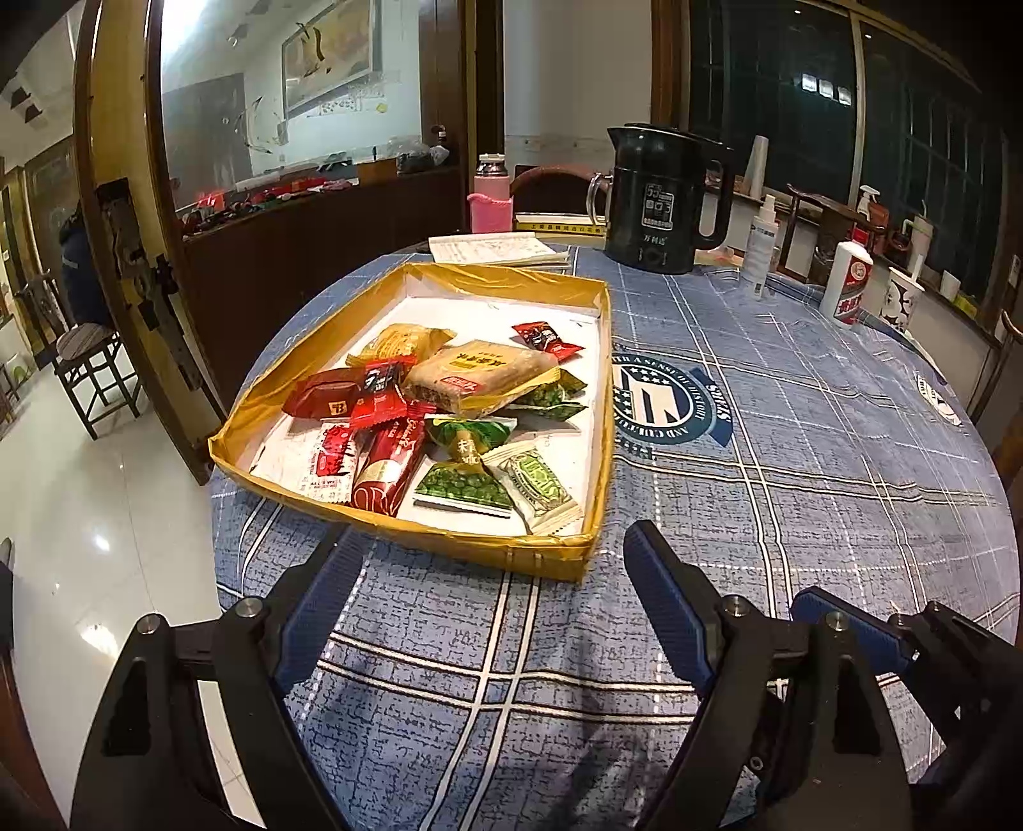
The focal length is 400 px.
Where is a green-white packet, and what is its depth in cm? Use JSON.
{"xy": [516, 465], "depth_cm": 20.9}
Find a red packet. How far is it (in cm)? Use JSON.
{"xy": [538, 335], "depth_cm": 34.2}
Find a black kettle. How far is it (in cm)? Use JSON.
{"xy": [655, 188], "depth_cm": 47.7}
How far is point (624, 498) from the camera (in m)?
0.22
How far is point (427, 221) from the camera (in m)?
1.53
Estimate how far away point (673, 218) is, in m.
0.50
